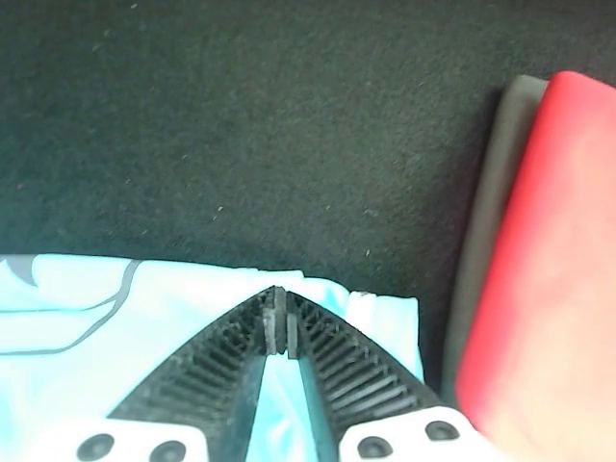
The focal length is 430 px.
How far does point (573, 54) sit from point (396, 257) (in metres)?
0.117

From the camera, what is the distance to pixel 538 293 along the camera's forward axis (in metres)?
0.135

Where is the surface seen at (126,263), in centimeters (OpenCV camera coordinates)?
(-8.0, 1.3, 18.0)

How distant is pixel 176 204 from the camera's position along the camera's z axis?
0.616ft

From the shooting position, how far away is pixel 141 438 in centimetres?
7.3

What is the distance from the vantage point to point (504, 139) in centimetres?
17.7

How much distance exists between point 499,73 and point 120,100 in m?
0.162

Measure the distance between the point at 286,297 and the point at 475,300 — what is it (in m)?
0.090

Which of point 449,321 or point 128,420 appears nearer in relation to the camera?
point 128,420

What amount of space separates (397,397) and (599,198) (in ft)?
0.328

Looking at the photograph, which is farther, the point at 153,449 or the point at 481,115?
the point at 481,115

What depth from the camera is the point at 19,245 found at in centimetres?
19.0

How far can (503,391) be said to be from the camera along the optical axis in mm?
131

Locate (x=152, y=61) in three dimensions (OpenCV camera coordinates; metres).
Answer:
(-0.070, -0.072, 0.183)

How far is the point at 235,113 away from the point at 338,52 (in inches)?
2.01

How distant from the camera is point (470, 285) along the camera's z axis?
183 millimetres

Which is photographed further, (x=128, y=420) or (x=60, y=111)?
(x=60, y=111)

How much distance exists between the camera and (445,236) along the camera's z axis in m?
0.192

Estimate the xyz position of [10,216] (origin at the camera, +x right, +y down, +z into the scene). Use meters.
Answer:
(-0.134, -0.007, 0.189)

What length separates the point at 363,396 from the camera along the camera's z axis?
0.088m

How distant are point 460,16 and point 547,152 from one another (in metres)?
0.079
